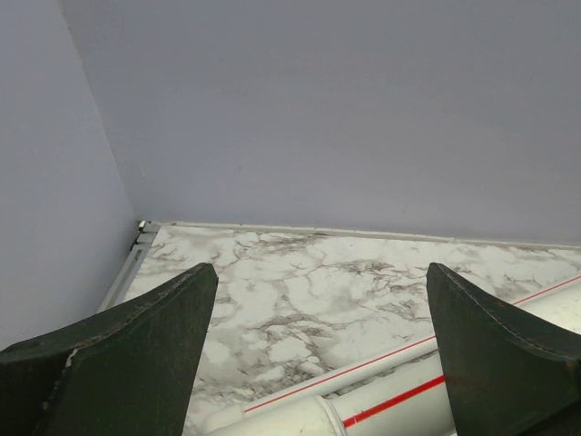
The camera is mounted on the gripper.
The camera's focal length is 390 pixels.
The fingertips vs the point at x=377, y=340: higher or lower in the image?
higher
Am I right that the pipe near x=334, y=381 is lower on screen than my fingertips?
yes
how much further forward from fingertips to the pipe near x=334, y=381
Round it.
0.09 m
